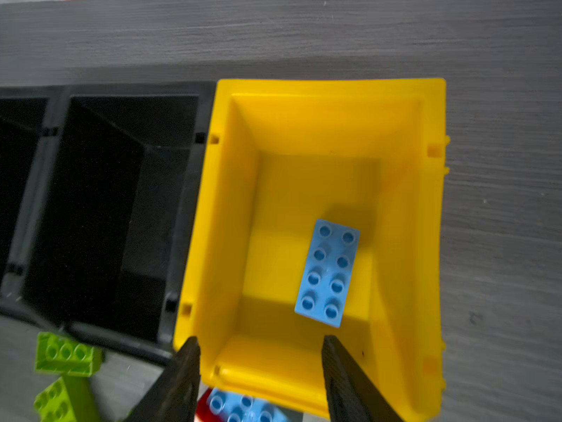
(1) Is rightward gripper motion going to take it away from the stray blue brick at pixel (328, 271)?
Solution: no
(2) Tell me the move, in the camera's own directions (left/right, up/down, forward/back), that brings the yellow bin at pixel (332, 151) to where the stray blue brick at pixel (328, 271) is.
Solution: 11 mm left / 82 mm down / 27 mm back
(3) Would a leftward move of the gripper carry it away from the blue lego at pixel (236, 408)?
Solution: no
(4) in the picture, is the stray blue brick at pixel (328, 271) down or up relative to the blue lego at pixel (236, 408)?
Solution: up
